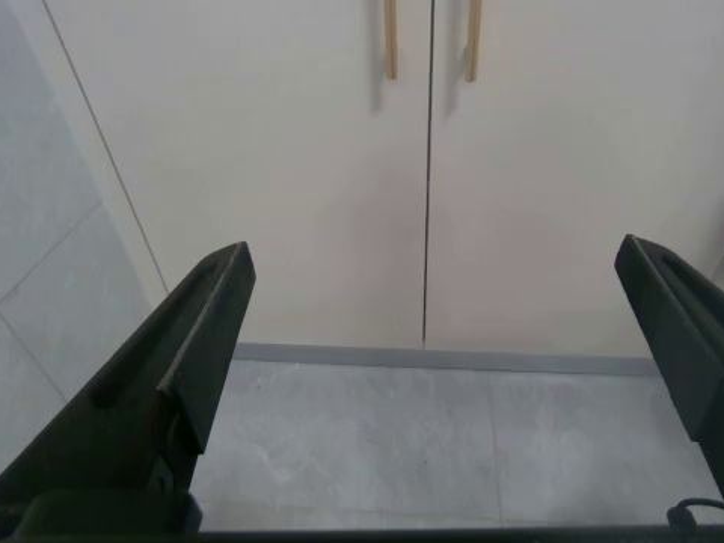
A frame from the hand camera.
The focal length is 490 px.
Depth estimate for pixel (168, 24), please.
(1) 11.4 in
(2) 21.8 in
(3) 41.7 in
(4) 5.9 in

(2)

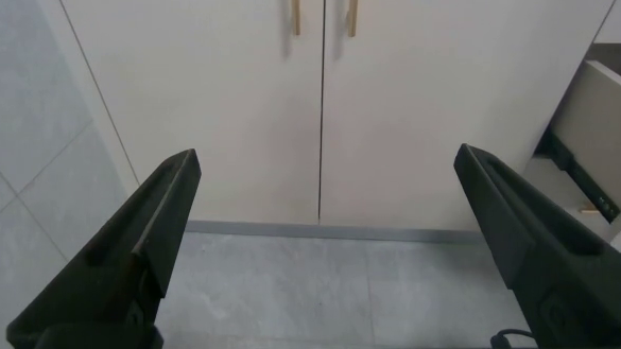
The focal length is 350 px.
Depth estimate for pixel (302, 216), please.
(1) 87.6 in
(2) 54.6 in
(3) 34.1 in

(3)

